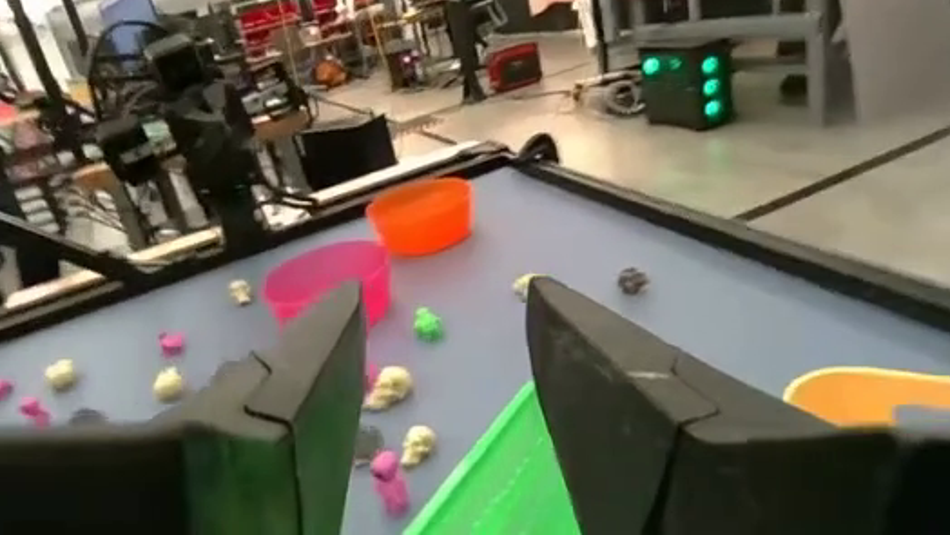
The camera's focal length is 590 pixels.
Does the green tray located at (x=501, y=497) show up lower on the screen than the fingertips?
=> Yes.
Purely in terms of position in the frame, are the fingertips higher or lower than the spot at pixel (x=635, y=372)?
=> In the frame, the fingertips appear higher than the spot at pixel (x=635, y=372).
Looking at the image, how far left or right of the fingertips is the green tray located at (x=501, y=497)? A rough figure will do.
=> 4 centimeters right to line up with the green tray.
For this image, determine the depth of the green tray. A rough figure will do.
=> Looks like 25 centimeters.
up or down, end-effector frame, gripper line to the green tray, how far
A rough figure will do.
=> Target offset 15 centimeters down.
